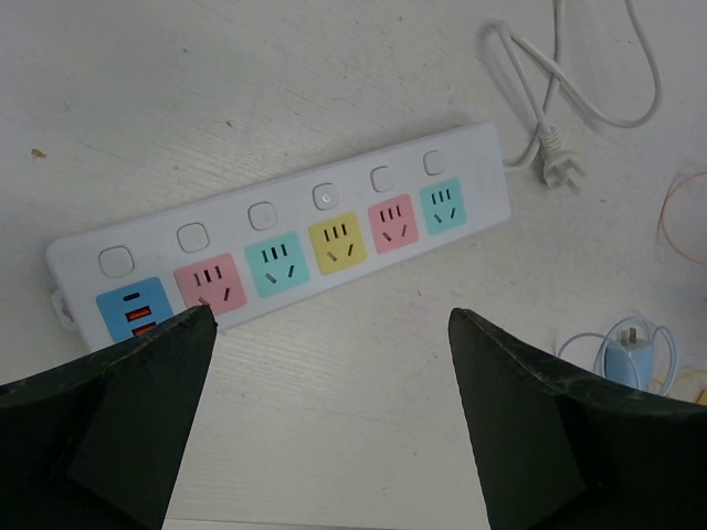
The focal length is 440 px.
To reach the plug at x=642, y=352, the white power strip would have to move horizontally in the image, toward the right.
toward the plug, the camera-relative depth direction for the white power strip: farther
